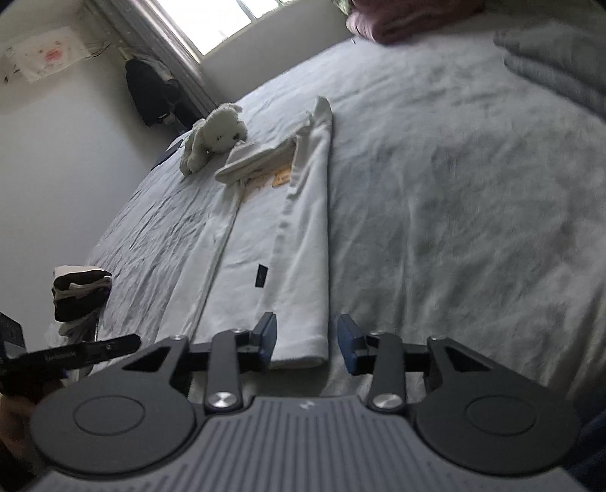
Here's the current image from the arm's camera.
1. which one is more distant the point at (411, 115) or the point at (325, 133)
point at (325, 133)
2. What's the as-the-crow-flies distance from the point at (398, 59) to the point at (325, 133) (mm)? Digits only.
387
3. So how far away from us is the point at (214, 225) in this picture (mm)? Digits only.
401
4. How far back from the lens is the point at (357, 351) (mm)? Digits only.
95
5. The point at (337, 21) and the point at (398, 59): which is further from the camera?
point at (337, 21)
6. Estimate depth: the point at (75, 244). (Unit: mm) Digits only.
1519
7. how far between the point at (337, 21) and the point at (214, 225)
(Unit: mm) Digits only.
2427
